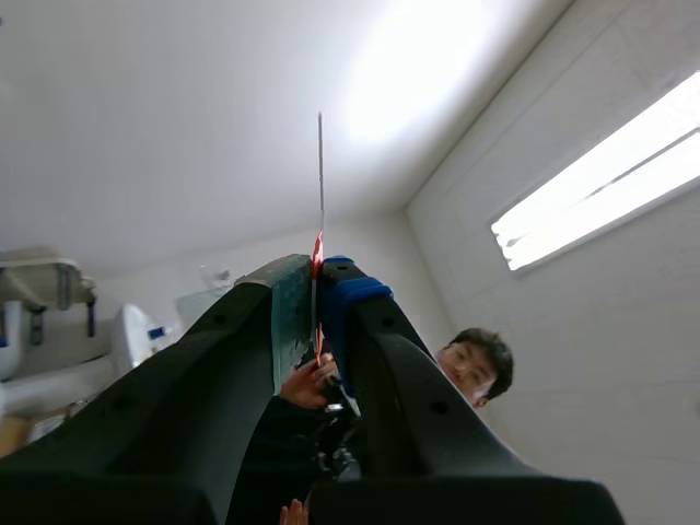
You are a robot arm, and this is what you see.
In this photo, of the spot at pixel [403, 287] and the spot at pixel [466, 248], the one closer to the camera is the spot at pixel [466, 248].
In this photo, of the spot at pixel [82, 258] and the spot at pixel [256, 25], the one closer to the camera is the spot at pixel [256, 25].
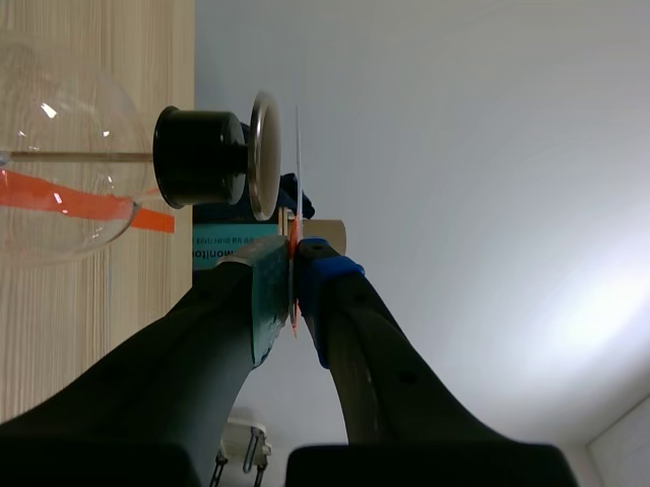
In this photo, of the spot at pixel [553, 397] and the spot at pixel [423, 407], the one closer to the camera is the spot at pixel [423, 407].
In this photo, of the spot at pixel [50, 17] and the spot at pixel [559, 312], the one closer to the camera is the spot at pixel [50, 17].
